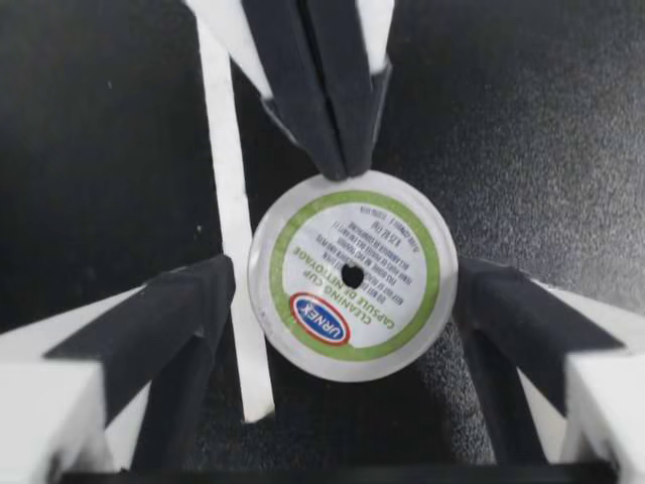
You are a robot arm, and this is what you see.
Q: What's the camera depth reading for the surface at (435, 61)?
1: 52 millimetres
2: 186 millimetres
3: 27 millimetres
4: 98 millimetres
A: 2
Q: What's the camera depth reading for the surface at (231, 105)?
1: 188 millimetres
2: 94 millimetres
3: 133 millimetres
A: 1
Q: What's the camera depth reading for the surface at (11, 111)?
1: 394 millimetres
2: 564 millimetres
3: 275 millimetres
4: 192 millimetres
A: 4
Q: What's the camera depth reading for the surface at (65, 166)?
1: 799 millimetres
2: 389 millimetres
3: 189 millimetres
A: 3
Q: What's the camera depth reading for the surface at (490, 191)?
1: 283 millimetres
2: 181 millimetres
A: 2
Q: What's the camera depth reading for the surface at (447, 209)?
1: 181 millimetres
2: 115 millimetres
3: 285 millimetres
4: 448 millimetres
A: 1
Q: Depth estimate for the surface at (416, 345), please.
1: 48 millimetres
2: 139 millimetres
3: 82 millimetres
A: 2
